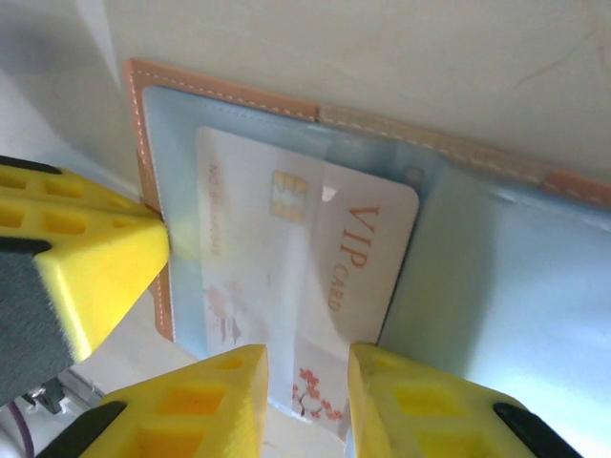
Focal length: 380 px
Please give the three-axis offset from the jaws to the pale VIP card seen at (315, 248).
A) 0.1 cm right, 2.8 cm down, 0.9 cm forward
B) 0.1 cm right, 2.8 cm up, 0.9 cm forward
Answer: B
